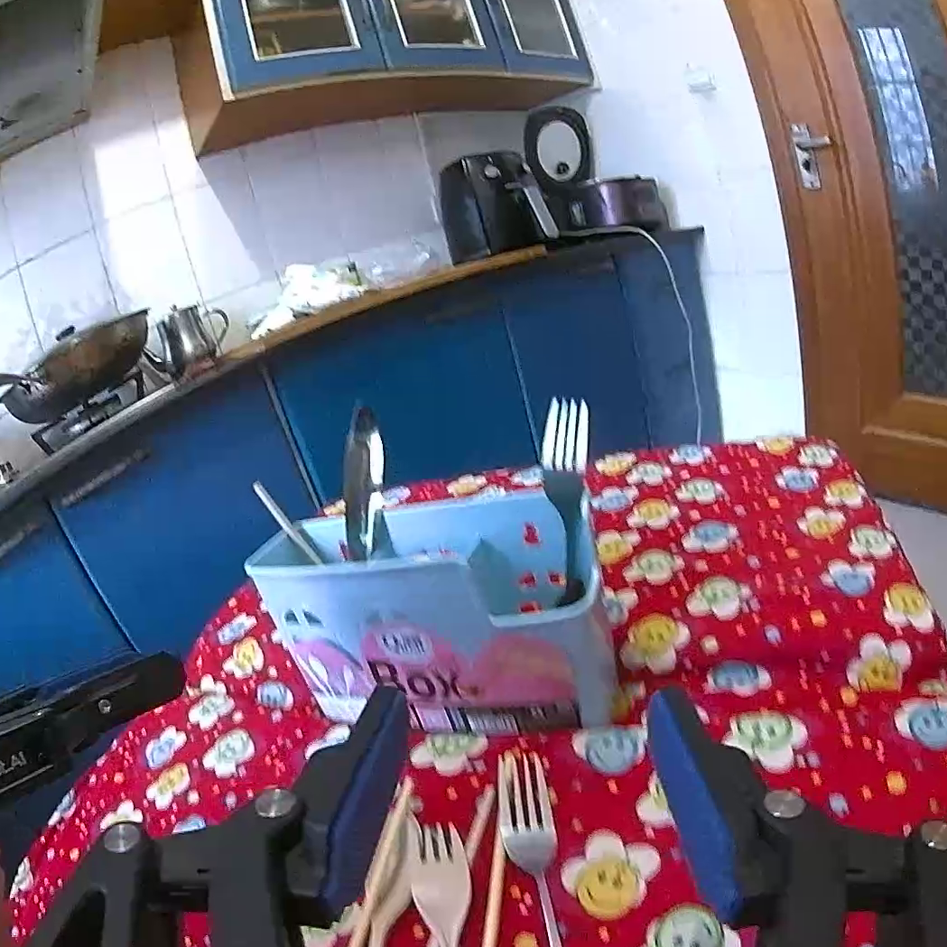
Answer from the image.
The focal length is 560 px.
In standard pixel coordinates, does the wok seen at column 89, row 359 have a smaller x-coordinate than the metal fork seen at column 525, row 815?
yes
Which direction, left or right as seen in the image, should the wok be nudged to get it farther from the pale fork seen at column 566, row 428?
left
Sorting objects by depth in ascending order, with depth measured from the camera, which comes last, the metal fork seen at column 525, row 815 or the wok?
the wok
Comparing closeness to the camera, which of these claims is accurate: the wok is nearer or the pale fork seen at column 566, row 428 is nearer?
the pale fork is nearer
